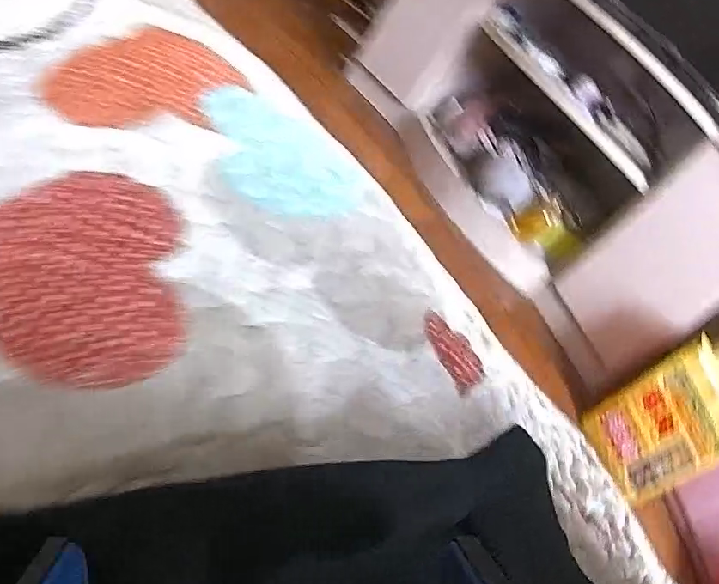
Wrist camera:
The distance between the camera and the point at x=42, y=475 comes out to 12 cm.
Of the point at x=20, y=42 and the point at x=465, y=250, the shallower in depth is the point at x=20, y=42.
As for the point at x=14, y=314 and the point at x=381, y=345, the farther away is the point at x=381, y=345.
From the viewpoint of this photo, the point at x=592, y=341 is 124 cm away.
